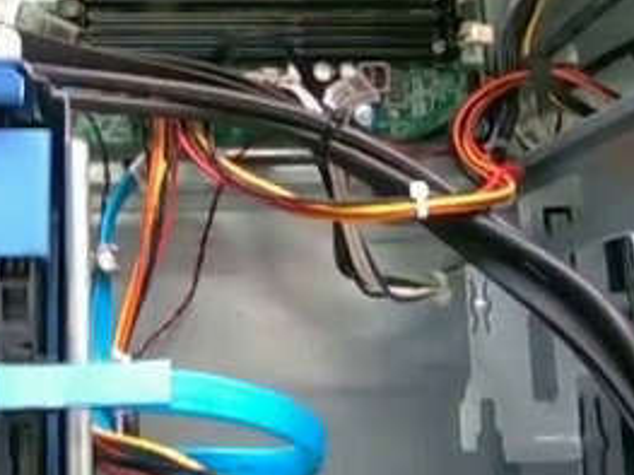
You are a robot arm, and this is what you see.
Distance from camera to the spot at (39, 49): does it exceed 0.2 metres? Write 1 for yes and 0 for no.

1

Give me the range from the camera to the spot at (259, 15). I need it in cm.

It's 34.8 centimetres away.

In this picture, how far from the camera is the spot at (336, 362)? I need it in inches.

About 14.1 inches.

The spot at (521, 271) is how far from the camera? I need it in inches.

It's about 10.5 inches away.

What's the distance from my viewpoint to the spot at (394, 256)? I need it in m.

It's about 0.363 metres away.

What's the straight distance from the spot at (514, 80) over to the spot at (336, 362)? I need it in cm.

I'd say 11.7 centimetres.

